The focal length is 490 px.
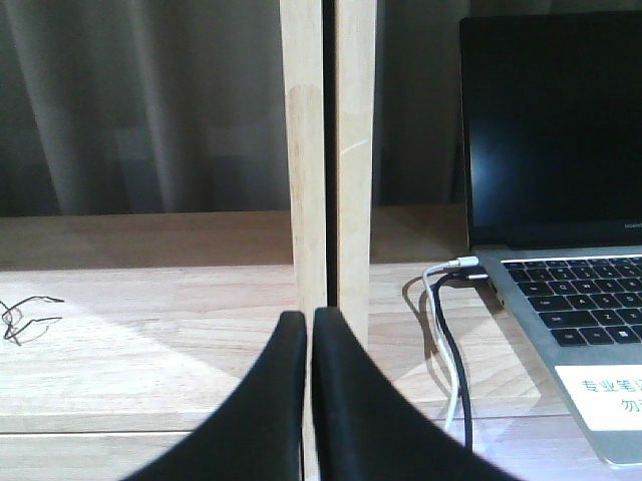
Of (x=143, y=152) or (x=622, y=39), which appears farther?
(x=143, y=152)

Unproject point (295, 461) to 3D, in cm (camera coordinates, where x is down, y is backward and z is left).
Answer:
(3.1, -6.3, 0.2)

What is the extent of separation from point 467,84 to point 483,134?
49 mm

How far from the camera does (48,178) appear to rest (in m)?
0.67

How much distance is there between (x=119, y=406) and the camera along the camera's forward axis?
1.055 ft

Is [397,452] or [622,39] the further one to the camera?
[622,39]

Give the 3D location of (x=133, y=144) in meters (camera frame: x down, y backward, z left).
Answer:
(-0.097, -0.647, 0.227)

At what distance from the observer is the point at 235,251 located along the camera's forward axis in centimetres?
50.1

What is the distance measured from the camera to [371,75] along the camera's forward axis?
0.757ft

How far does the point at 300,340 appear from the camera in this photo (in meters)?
0.10

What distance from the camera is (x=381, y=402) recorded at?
0.08 metres

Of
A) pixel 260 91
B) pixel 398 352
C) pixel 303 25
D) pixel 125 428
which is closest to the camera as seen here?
pixel 303 25

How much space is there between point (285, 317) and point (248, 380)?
0.03m

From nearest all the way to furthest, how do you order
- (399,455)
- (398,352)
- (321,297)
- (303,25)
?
(399,455)
(303,25)
(321,297)
(398,352)

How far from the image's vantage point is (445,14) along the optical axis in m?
0.56

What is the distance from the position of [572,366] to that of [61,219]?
0.53 meters

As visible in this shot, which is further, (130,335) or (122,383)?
(130,335)

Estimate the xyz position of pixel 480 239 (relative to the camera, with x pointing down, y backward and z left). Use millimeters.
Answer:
(19, -465, -160)

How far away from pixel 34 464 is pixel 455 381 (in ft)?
0.93

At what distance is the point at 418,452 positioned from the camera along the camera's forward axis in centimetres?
6.4

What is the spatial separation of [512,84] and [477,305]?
211mm

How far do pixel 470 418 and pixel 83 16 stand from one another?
1.880 ft

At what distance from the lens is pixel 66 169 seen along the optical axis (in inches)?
25.51
